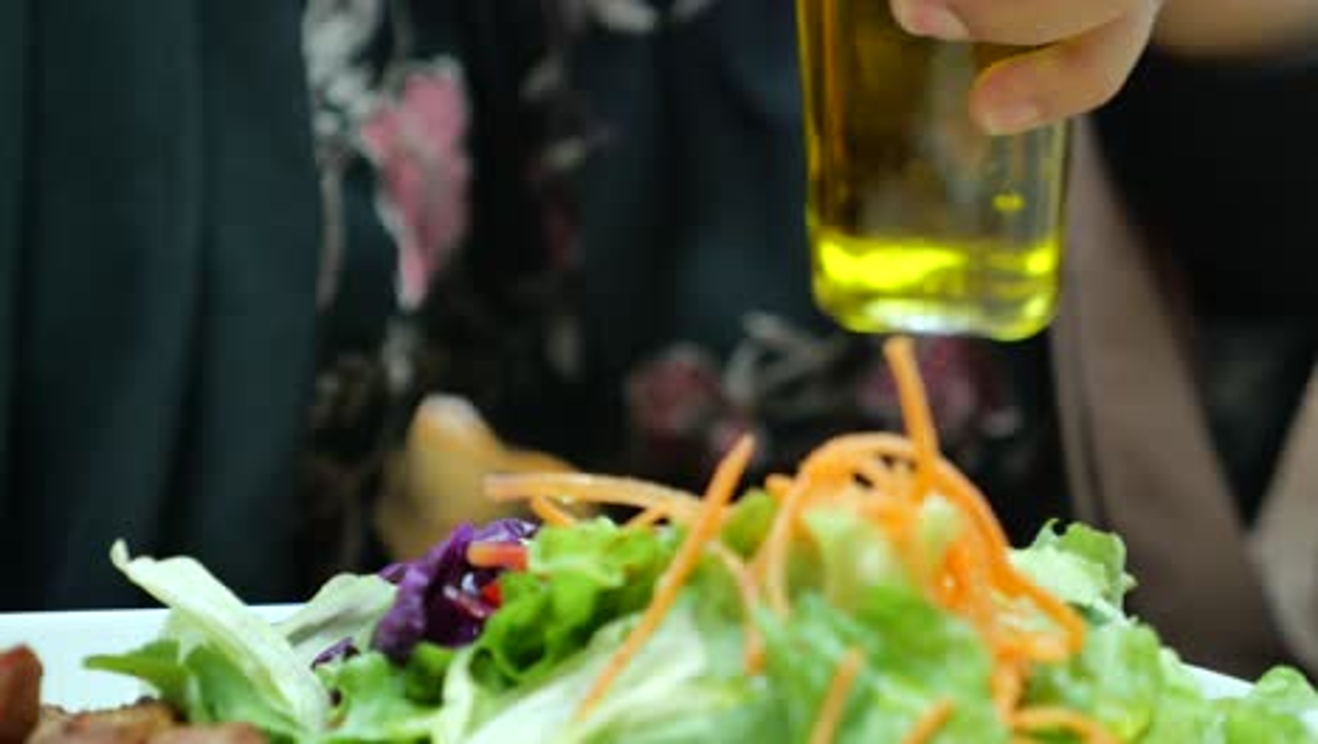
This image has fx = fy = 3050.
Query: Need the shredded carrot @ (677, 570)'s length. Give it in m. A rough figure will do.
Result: approx. 0.06 meters
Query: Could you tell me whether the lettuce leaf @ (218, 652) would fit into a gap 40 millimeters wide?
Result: yes
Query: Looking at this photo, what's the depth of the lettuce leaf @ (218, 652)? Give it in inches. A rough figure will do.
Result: approx. 25 inches
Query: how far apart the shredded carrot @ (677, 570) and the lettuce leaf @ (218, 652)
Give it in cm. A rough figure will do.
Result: approx. 12 centimeters
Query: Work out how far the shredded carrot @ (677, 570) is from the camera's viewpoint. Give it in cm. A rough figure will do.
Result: approx. 57 centimeters
